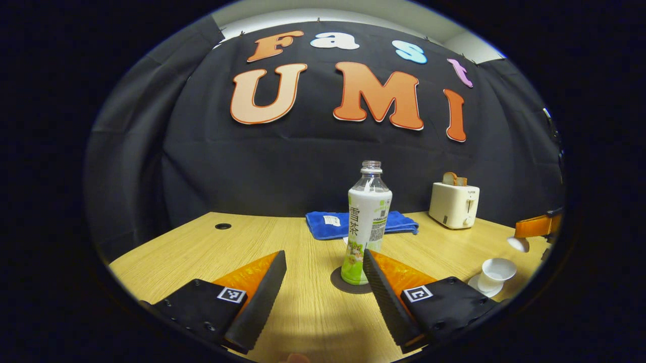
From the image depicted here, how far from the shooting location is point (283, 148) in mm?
481

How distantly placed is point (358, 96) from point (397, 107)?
0.488ft

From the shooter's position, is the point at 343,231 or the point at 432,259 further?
the point at 343,231

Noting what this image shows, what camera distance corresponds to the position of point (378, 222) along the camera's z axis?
161mm

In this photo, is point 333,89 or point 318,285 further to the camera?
point 333,89

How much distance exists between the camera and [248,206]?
19.85 inches

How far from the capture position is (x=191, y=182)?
456mm

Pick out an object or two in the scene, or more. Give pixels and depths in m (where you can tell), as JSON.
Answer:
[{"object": "uncapped water bottle", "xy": [367, 222]}, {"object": "dark round coaster", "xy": [340, 282], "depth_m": 0.204}, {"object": "white teacup", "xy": [495, 273]}, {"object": "lid", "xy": [518, 244]}]

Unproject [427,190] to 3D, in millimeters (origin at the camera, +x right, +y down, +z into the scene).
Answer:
(411, 31, 536)

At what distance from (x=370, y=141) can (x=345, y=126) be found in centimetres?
9.8

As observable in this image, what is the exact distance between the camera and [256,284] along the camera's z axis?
0.082 meters

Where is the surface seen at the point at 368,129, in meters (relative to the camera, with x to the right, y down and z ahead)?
(0.149, -0.203, 0.486)

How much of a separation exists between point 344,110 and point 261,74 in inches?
14.37

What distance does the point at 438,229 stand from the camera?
15.22 inches

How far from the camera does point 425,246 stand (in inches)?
11.47

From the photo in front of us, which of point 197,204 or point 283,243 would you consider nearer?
point 283,243

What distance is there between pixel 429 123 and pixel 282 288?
0.701 metres

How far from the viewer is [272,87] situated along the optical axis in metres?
0.454
